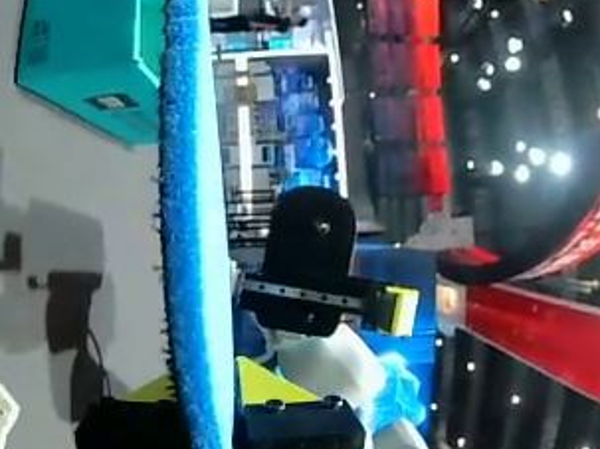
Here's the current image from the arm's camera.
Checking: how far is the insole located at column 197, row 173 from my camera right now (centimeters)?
Around 6 centimeters
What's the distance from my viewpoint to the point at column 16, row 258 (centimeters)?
Around 35 centimeters
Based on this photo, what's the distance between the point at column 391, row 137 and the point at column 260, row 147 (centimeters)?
Around 206 centimeters
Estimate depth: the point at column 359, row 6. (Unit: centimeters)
Around 614 centimeters
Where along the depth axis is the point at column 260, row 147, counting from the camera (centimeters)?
Around 628 centimeters
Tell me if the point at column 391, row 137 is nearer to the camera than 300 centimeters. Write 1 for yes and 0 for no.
0
